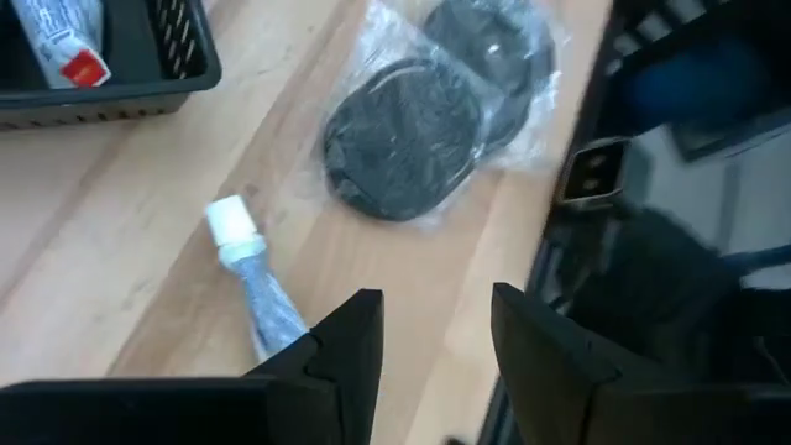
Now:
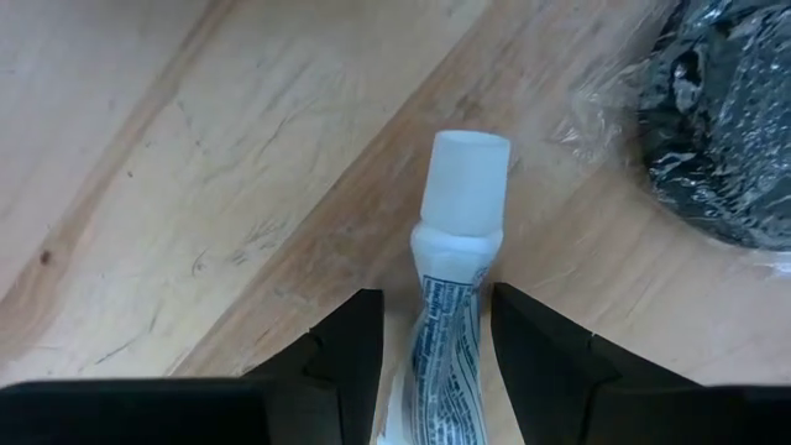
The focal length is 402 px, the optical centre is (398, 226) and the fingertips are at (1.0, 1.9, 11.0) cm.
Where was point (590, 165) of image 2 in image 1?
[319, 204]
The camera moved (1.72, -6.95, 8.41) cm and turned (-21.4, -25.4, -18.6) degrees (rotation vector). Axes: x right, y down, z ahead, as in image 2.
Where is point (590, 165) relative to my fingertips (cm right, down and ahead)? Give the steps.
Match in image 1: (319, 204)
Lens distortion: small
With the camera's turn undone = (319, 204) rotated by (21.4, 25.4, 18.6) degrees = (541, 44)
Shift in y = 44 - 165 = -121 px
Pixels from centre = 44 - 226 = -182 px
Depth = (focal length · move down - pixels from centre · move ahead) / shift = (402 · (-6.95) - (-182) · 8.41) / (-121) = (-2793.9 - (-1530.62)) / (-121) = -1263.28 / (-121) = 10.4 cm
Right of the camera = (x - centre x) · depth / focal length = (590 - 398) · 10.4 / 402 = 5.0 cm
Down from the camera = (y - centre y) · depth / focal length = (165 - 226) · 10.4 / 402 = -1.6 cm
From the fingertips = (right, down, depth) - fingertips = (5.0, -1.6, 10.4) - (1.0, 1.9, 11.0) = (4.0, -3.5, -0.6) cm
Between the fingers? no
